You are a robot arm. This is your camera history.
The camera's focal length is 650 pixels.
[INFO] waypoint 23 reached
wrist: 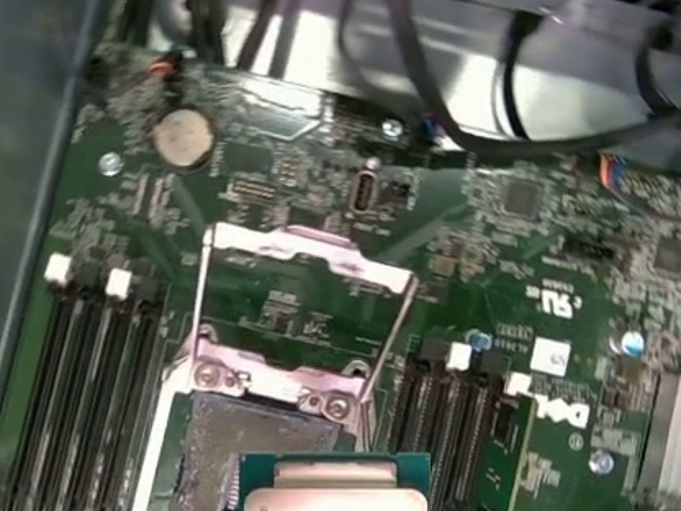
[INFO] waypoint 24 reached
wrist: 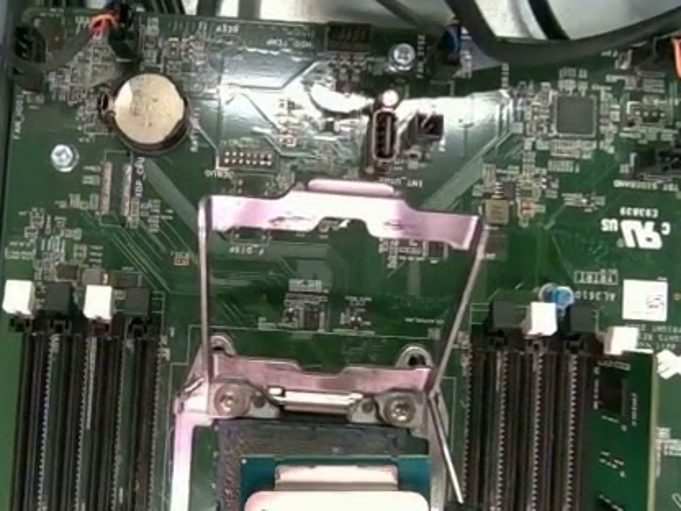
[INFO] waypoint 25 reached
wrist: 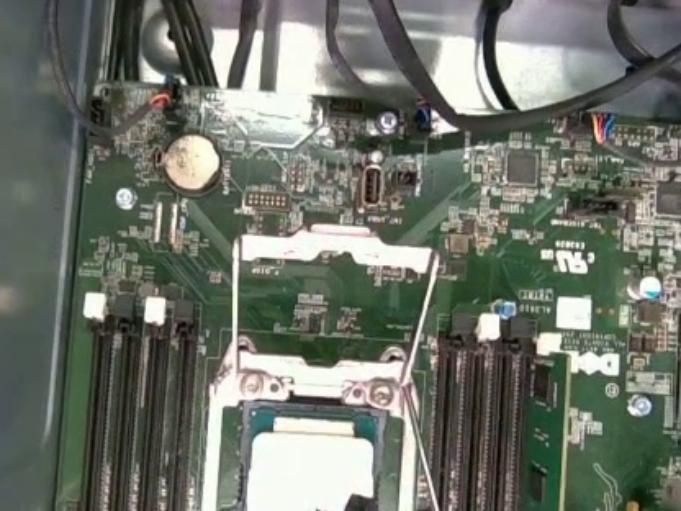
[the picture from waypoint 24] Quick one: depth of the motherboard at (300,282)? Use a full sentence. The estimated depth of the motherboard at (300,282) from the camera is 18.4 centimetres.
